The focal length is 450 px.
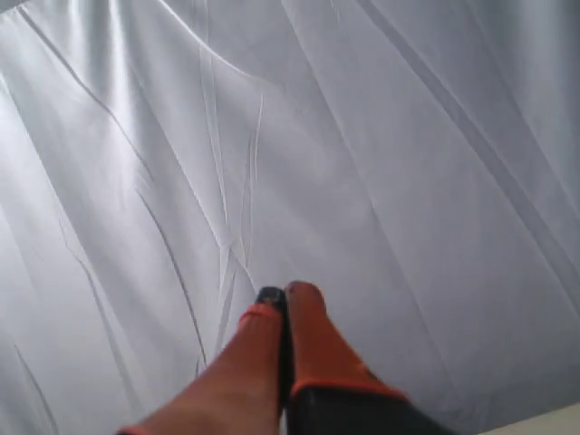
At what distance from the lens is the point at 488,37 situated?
2.332 feet

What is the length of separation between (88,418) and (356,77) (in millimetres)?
813

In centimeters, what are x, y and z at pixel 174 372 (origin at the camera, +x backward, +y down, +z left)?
(-83.3, 32.0, 21.2)

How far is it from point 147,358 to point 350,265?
42.0 centimetres

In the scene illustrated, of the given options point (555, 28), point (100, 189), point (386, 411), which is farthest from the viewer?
point (100, 189)

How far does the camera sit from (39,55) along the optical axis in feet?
2.88

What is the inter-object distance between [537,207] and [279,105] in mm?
452

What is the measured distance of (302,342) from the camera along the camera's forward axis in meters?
0.09

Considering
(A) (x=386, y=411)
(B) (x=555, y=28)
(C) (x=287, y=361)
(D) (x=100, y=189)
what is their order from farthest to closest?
(D) (x=100, y=189), (B) (x=555, y=28), (C) (x=287, y=361), (A) (x=386, y=411)

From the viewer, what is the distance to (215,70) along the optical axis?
31.63 inches

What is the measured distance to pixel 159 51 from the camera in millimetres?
820

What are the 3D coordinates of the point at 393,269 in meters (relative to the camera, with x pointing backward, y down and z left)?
(-0.756, 0.119, -0.177)

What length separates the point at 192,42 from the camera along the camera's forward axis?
810mm

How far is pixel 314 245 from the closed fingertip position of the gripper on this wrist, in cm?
66.2

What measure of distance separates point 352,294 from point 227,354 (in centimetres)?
71.1

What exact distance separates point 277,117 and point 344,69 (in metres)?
0.14

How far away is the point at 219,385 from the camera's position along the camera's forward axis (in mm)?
71

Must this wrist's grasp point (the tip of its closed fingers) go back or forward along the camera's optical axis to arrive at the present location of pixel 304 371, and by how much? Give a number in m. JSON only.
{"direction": "back", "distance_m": 0.043}

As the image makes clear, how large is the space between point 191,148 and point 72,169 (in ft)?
0.81

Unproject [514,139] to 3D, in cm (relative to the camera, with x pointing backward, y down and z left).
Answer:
(-71.3, -9.5, -35.7)

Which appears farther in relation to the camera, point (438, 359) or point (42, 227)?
point (42, 227)

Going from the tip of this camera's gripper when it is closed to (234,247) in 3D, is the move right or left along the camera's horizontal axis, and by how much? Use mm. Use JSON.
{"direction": "left", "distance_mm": 98}

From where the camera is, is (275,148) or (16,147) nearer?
(275,148)

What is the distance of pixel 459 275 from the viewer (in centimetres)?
73.7

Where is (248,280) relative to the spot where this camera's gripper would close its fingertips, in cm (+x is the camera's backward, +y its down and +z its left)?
(-68.1, 11.4, 7.1)

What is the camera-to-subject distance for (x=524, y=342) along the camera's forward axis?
0.72m

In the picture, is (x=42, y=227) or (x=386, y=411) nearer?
(x=386, y=411)
